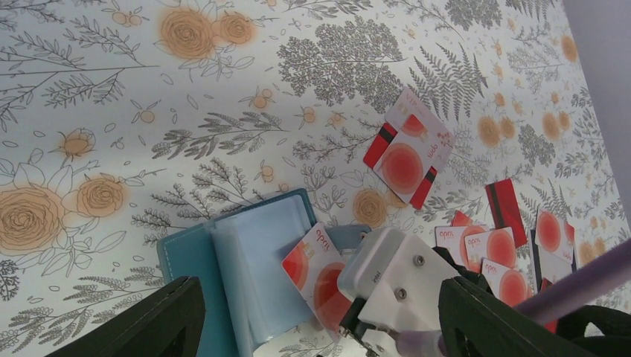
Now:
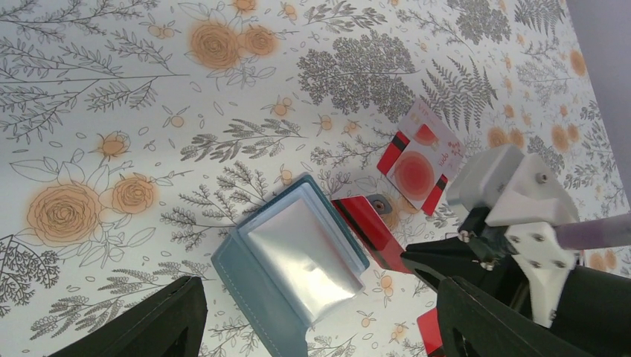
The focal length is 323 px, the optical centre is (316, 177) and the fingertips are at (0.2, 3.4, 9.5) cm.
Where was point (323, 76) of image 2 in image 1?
[305, 65]
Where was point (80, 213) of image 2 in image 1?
[41, 218]
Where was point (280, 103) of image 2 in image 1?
[259, 94]
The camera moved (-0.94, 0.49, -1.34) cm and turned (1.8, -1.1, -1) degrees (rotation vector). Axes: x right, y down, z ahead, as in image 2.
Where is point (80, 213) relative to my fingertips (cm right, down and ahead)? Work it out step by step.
Match in image 1: (41, 218)
Lens distortion: small
Corrected for the turn = (41, 218) rotated by (-1.8, 1.1, 1) degrees = (50, 223)
Disparity in x = 50 - 80 = -30 px
Pixels from centre = 50 - 316 = -266 px
Depth = (focal length * move right - pixels from centre * move ahead) / disparity = (323 * (-0.94) - (-266) * (-1.34)) / (-30) = (-303.62 - 356.44) / (-30) = -660.06 / (-30) = 22.0 cm
Right of the camera: about -16.3 cm
Down from the camera: about 2.4 cm
Offset = (right, down, depth) - fingertips = (-16.3, 2.4, 22.0) - (0.2, 3.4, 9.5) = (-16.5, -1.0, 12.5) cm
Is that point where the fingertips would close? no
